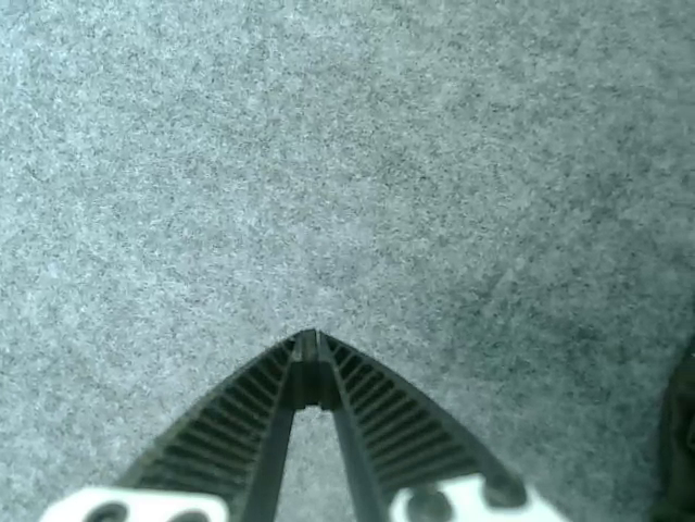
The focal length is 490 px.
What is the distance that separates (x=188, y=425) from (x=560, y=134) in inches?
7.62

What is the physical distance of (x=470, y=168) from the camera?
217 mm

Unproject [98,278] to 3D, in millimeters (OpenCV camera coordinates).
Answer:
(-116, 8, 231)

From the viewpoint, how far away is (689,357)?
19.9cm

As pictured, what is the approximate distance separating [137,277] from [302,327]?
82 mm

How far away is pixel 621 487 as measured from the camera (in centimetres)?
19.7

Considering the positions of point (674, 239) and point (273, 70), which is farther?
point (273, 70)

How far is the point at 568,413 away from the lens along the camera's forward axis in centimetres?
20.2

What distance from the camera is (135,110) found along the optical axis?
9.39 inches

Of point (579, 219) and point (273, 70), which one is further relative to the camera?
point (273, 70)

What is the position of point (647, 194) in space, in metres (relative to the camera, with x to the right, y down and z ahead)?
(0.128, -0.029, 0.208)

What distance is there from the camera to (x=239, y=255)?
225 millimetres

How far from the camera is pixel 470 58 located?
22.3 cm

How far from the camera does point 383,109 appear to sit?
225 millimetres

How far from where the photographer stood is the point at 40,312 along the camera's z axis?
232 mm

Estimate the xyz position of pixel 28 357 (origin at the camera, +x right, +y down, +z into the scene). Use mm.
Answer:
(-148, 44, 230)

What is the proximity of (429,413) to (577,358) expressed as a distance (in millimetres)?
135

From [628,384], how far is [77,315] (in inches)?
9.59

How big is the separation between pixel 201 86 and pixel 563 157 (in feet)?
0.556

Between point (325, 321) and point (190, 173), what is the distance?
0.311 ft
